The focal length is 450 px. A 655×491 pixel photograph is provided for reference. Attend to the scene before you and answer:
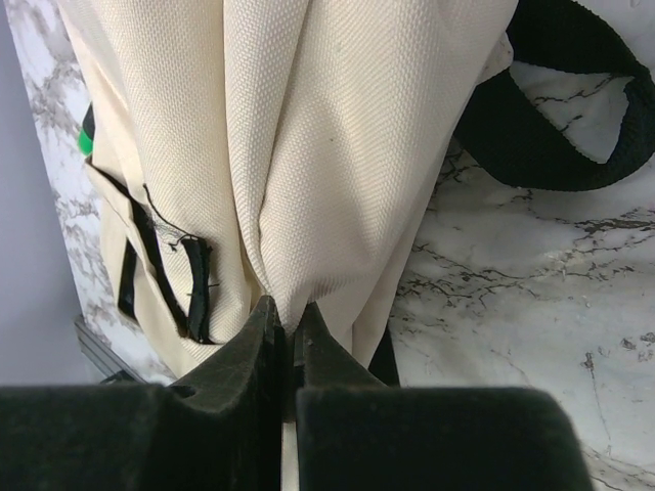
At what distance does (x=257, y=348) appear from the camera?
0.309ft

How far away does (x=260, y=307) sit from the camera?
0.413ft

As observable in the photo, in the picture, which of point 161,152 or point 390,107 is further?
point 161,152

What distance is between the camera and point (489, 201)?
185 mm

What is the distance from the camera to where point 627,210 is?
0.153 meters

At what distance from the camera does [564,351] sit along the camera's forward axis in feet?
0.594

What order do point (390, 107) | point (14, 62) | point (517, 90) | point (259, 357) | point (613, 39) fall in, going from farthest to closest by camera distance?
point (14, 62), point (517, 90), point (613, 39), point (390, 107), point (259, 357)

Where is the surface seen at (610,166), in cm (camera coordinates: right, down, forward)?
(9.3, -2.6, 14.9)

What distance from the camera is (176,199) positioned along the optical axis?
15.4 centimetres

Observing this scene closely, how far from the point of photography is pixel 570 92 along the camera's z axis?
0.155m

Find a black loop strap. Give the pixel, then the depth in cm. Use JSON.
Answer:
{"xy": [578, 123], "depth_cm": 15.6}

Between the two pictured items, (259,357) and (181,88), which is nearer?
(259,357)

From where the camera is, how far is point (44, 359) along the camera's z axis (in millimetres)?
731

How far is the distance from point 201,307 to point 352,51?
0.109 m

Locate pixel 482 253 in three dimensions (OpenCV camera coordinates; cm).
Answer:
(6.6, 0.3, 19.4)

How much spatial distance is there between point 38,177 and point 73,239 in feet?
0.436

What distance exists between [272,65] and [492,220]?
0.113 metres

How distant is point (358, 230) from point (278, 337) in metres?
0.049
